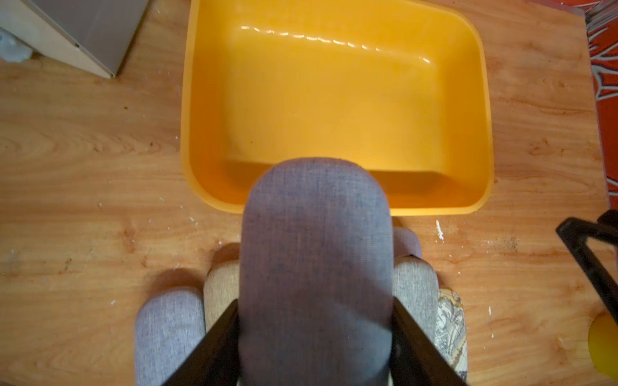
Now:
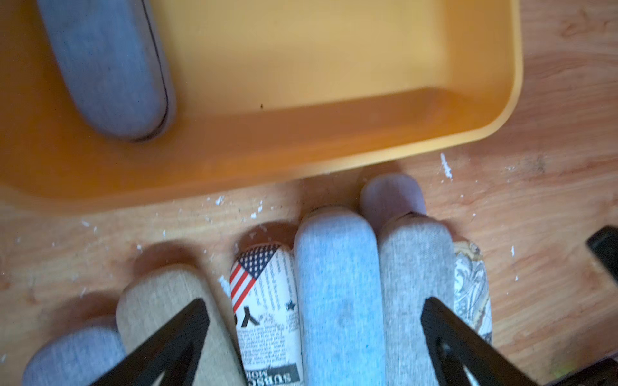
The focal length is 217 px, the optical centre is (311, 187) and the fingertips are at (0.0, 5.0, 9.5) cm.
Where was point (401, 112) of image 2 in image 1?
[411, 185]
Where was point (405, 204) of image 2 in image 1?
[407, 249]
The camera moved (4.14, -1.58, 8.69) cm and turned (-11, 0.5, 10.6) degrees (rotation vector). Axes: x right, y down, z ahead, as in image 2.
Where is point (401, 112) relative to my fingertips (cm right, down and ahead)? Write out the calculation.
Match in image 1: (411, 185)
Lens distortion: small, but non-square pixels can throw off triangulation
Depth by eye: about 22.5 cm
Right of the camera: about 9.4 cm
Down from the camera: about -7.3 cm
Offset = (right, down, depth) - fingertips = (9.4, -7.3, 22.5) - (0.0, 5.0, 9.5) = (9.4, -12.3, 13.0) cm
Is that point where the fingertips would close? no
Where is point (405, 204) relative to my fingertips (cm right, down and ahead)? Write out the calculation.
Match in image 1: (407, 249)
Lens distortion: small, but non-square pixels can throw off triangulation
Depth by eye: about 19.8 cm
Right of the camera: about 8.6 cm
Down from the camera: about 1.4 cm
Offset = (right, down, depth) - fingertips = (8.6, 1.4, 19.8) - (0.0, 5.0, 9.5) = (8.6, -3.6, 10.3) cm
Is that point where the fingertips would close? no
